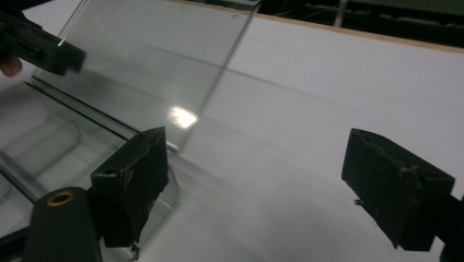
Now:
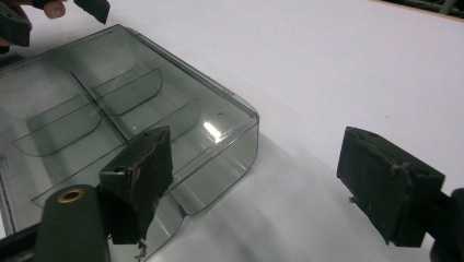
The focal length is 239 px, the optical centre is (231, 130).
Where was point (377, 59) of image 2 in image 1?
[280, 73]
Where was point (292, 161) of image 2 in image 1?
[216, 184]
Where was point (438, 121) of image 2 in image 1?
[330, 121]
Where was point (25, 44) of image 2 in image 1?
moved
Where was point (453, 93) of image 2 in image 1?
[339, 94]
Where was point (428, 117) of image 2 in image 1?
[323, 119]
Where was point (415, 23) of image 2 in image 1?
[307, 36]
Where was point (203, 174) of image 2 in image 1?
hidden
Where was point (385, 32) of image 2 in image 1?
[285, 47]
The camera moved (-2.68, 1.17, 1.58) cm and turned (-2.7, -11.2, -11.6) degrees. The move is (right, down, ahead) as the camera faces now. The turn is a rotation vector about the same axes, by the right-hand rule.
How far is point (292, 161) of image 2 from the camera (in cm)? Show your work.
Same point in image 1: (216, 184)
Lens distortion: small
Without the rotation = (216, 184) rotated by (2.7, 11.2, 11.6) degrees = (253, 173)
Shift in x = 253 - 292 = -39 px
Pixels from centre = 253 - 231 = 22 px
Depth = (focal length * move right - pixels from centre * move ahead) / shift = (239 * (-2.68) - 22 * 1.58) / (-39) = (-640.52 - 34.76) / (-39) = -675.28 / (-39) = 17.3 cm
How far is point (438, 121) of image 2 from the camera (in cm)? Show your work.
Same point in image 1: (330, 121)
Lens distortion: small
Without the rotation = (330, 121) rotated by (2.7, 11.2, 11.6) degrees = (391, 136)
Shift in x = 391 - 438 = -47 px
Pixels from centre = 391 - 231 = 160 px
Depth = (focal length * move right - pixels from centre * move ahead) / shift = (239 * (-2.68) - 160 * 1.58) / (-47) = (-640.52 - 252.8) / (-47) = -893.32 / (-47) = 19.0 cm
